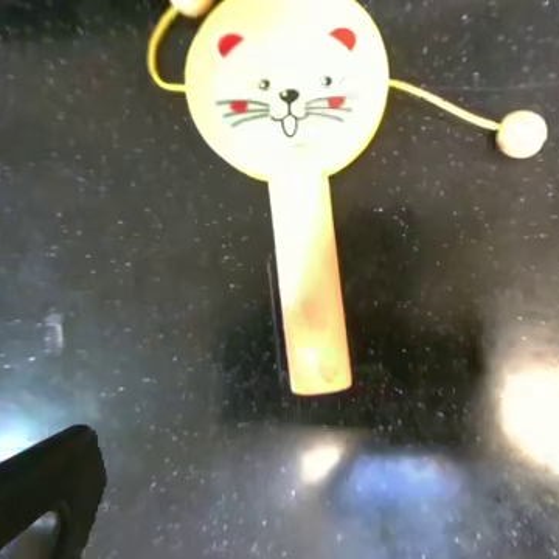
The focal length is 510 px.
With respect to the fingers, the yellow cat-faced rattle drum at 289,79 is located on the left.
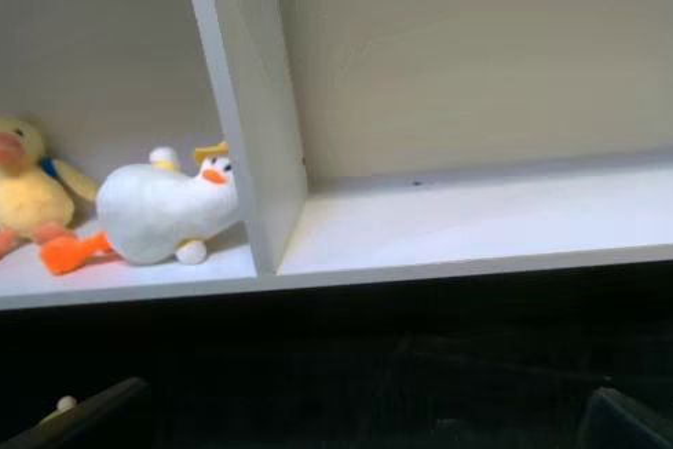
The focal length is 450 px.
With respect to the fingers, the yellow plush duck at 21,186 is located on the left.
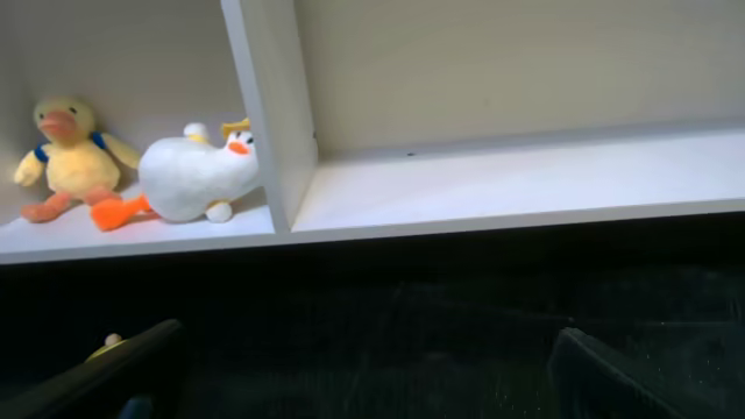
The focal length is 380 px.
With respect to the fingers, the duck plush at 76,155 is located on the left.
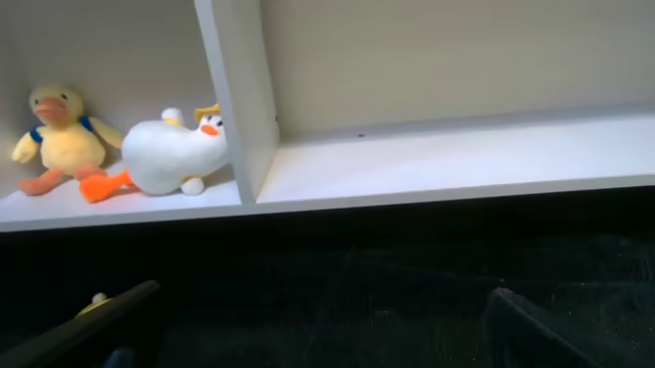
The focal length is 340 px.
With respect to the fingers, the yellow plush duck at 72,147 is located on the left.
